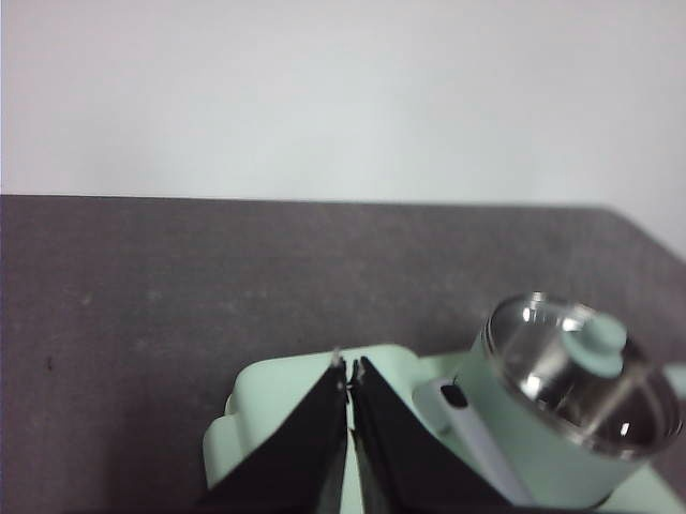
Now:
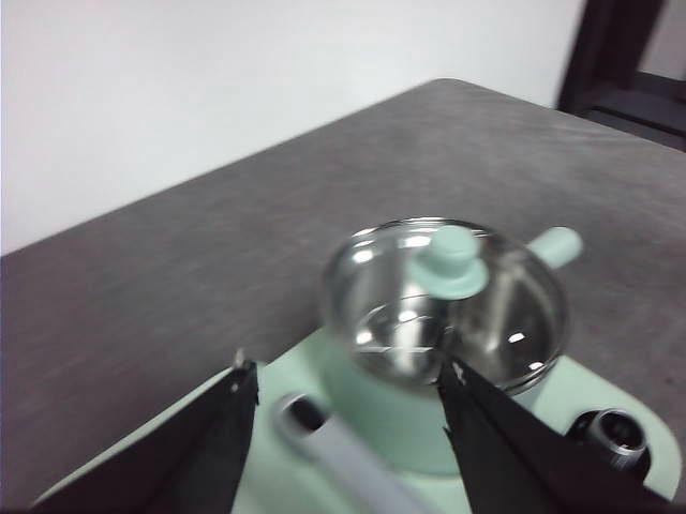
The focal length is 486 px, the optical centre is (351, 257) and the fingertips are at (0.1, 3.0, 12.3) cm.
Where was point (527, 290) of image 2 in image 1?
[644, 398]
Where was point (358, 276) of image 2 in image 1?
[513, 326]
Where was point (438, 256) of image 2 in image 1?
[594, 335]
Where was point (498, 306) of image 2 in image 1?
[611, 400]
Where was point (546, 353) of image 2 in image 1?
[648, 444]
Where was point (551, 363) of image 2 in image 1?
[642, 459]
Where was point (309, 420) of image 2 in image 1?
[454, 399]
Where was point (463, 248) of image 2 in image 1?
[614, 338]
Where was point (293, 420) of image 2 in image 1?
[441, 393]
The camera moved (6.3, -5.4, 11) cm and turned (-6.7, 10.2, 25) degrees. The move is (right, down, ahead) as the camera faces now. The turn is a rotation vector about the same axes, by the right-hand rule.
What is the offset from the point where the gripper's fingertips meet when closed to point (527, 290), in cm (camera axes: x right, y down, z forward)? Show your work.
Match in image 1: (644, 398)
Lens distortion: small
Without the rotation = (644, 398) rotated by (6.7, -10.2, -25) degrees = (552, 225)
Shift in y = 225 - 290 = -65 px
Pixels from centre = 225 - 257 = -32 px
Depth = (focal length * move down - pixels from centre * move ahead) / shift = (486 * (-5.4) - (-32) * 11) / (-65) = (-2624.4 - (-352)) / (-65) = -2272.4 / (-65) = 35.0 cm
Right of the camera = (x - centre x) * depth / focal length = (527 - 351) * 35.0 / 486 = 12.7 cm
Down from the camera = (y - centre y) * depth / focal length = (290 - 257) * 35.0 / 486 = 2.4 cm
From the fingertips = (right, down, depth) - fingertips = (12.7, 2.4, 35.0) - (0.1, 3.0, 12.3) = (12.6, -0.6, 22.7) cm
Between the fingers? no
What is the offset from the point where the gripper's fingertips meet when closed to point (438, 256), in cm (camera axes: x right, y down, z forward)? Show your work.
Match in image 1: (594, 335)
Lens distortion: small
Without the rotation = (594, 335) rotated by (6.7, -10.2, -25) degrees = (493, 192)
Shift in y = 192 - 256 = -64 px
Pixels from centre = 192 - 257 = -65 px
Depth = (focal length * move down - pixels from centre * move ahead) / shift = (486 * (-5.4) - (-65) * 11) / (-64) = (-2624.4 - (-715)) / (-64) = -1909.4 / (-64) = 29.8 cm
Right of the camera = (x - centre x) * depth / focal length = (438 - 351) * 29.8 / 486 = 5.3 cm
Down from the camera = (y - centre y) * depth / focal length = (256 - 257) * 29.8 / 486 = -0.1 cm
From the fingertips = (right, down, depth) - fingertips = (5.3, -0.1, 29.8) - (0.1, 3.0, 12.3) = (5.2, -3.1, 17.5) cm
Between the fingers? no
